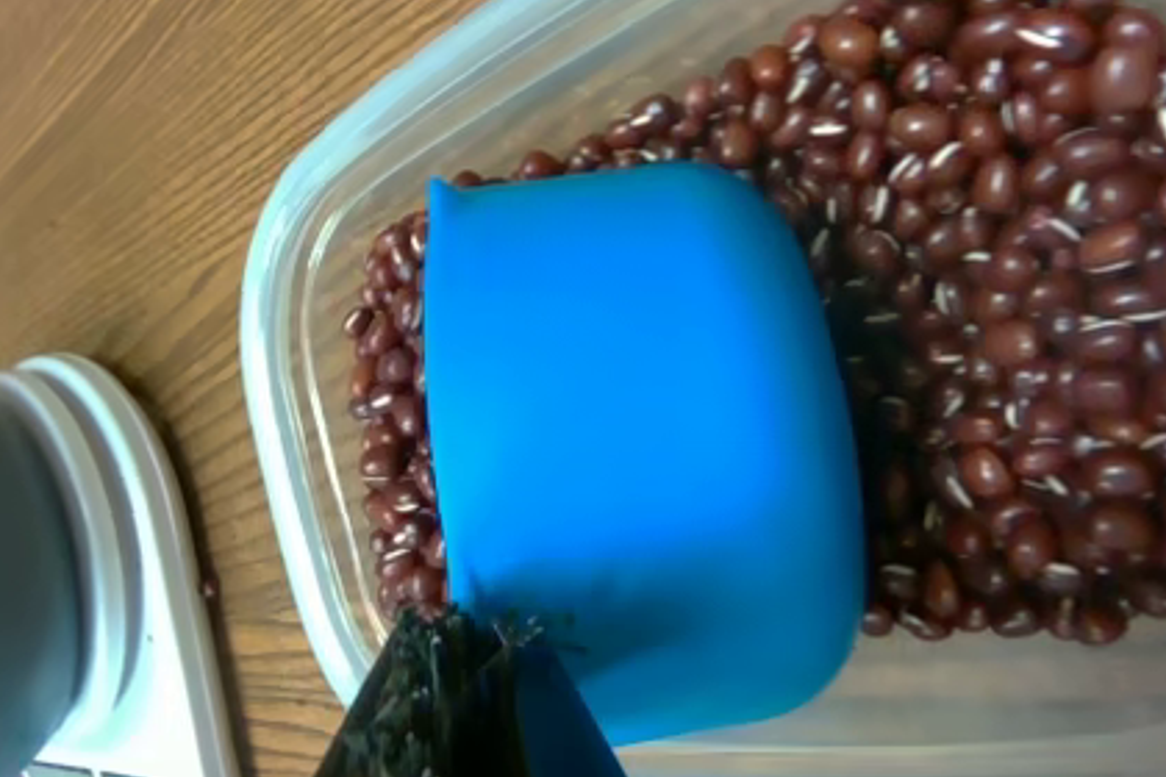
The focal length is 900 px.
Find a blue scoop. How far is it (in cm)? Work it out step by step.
Pixel: (648, 487)
Opposite edges: (438, 473), (849, 426)
Apparent size = √((849 − 438)² + (473 − 426)²) = 414 px
Real size ≈ 5.0 cm
Depth = focal length × real size / apparent size = 900 × 5.0 / 414 = 10.9 cm
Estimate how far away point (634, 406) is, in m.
0.105
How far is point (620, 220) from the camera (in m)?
0.118
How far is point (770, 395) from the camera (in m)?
0.105
